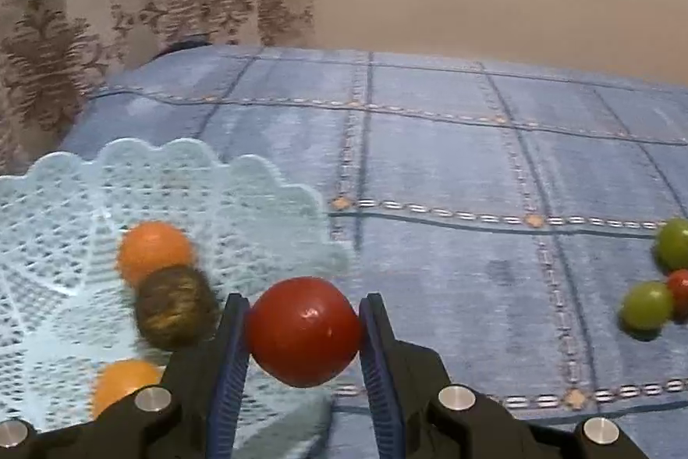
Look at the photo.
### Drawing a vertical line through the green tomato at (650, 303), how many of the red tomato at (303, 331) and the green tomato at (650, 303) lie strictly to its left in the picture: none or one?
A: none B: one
B

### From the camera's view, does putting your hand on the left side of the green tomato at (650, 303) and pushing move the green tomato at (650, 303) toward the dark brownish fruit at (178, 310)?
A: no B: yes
A

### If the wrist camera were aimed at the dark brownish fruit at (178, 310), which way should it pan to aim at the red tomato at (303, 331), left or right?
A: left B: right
B

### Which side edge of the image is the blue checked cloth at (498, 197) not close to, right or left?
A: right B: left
B

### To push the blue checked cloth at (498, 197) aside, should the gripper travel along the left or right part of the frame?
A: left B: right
B

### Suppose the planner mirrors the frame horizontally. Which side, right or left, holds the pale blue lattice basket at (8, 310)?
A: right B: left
A

